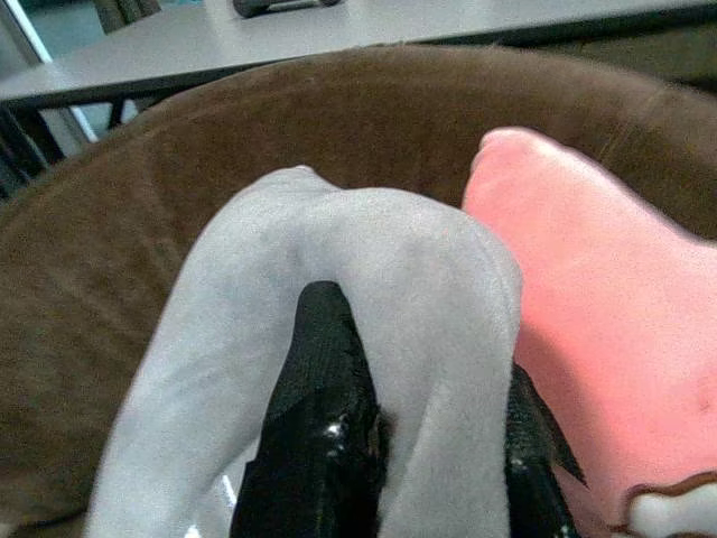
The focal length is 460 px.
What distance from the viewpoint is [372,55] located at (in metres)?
0.47

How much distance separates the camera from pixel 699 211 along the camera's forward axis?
0.995 ft

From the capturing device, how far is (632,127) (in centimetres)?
34.6

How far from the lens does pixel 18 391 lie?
44.6cm

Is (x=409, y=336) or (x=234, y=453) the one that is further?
(x=234, y=453)

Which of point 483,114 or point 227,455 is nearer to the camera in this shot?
point 227,455

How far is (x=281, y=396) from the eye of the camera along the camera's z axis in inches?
2.44

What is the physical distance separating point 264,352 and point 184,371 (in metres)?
0.02

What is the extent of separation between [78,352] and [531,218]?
1.554ft

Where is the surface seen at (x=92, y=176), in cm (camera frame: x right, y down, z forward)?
(-28.5, -9.6, 47.7)

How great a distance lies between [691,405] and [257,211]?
0.14m

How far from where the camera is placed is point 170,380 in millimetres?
114

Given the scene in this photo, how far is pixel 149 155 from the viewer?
18.92 inches

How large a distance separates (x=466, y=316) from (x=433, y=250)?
0.01 meters

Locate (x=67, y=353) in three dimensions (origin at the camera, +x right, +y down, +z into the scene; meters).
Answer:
(-0.305, 0.090, 0.468)

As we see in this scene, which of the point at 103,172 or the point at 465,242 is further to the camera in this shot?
the point at 103,172

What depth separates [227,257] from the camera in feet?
0.38
